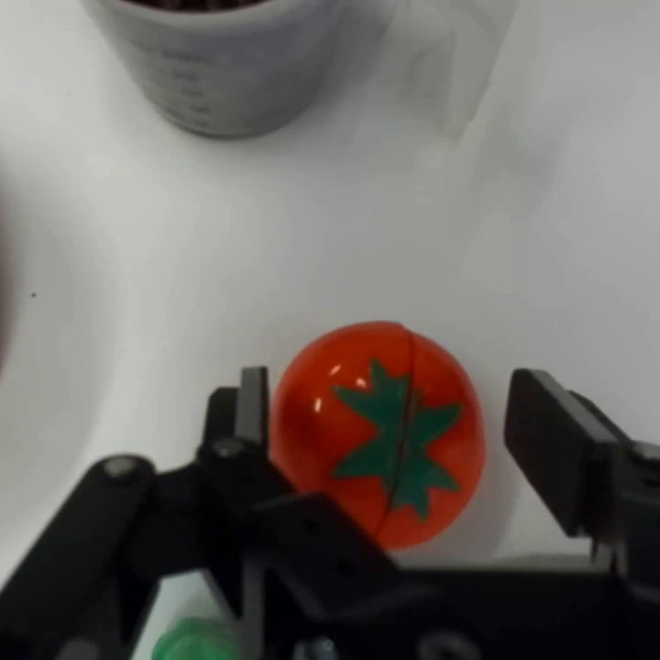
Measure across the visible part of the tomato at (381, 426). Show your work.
Actual size ≈ 5.8 cm
Edges: (291, 362), (475, 492)
Size in pixels = √((475 - 291)² + (492 - 362)²) = 225 px
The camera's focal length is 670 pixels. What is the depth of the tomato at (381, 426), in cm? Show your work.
Depth = focal length · actual size / size in pixels = 670 · 5.8 / 225 = 17.3 cm
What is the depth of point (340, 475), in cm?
16.5
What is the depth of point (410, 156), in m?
0.219
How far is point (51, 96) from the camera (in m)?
0.228
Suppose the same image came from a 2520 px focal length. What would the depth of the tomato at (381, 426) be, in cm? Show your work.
Depth = focal length · actual size / size in pixels = 2520 · 5.8 / 225 = 65.0 cm
